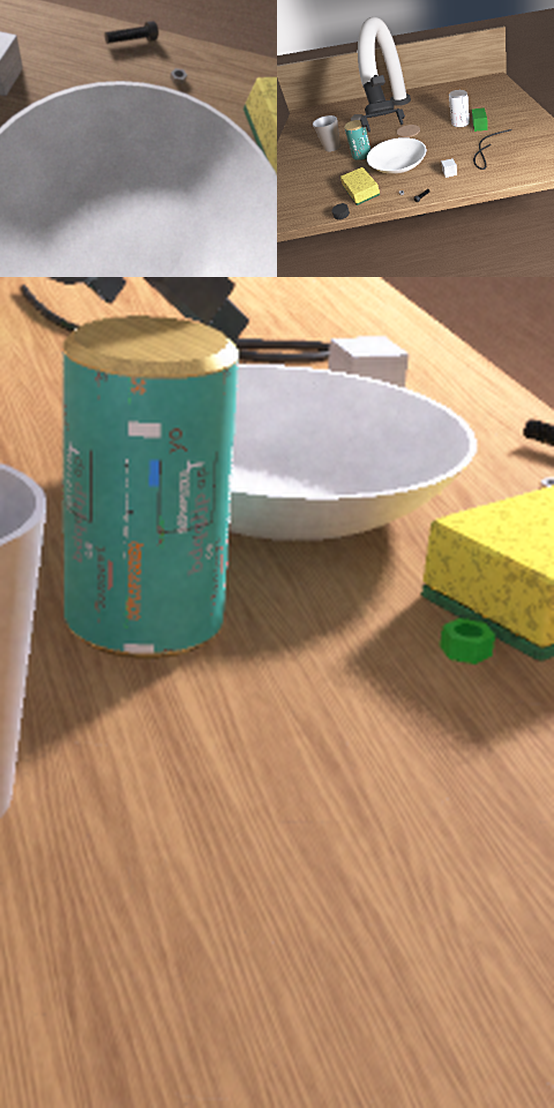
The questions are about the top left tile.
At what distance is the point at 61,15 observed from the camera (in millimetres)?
377

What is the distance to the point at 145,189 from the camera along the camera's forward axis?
0.26m

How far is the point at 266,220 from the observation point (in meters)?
0.23

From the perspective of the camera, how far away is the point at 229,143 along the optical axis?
256mm
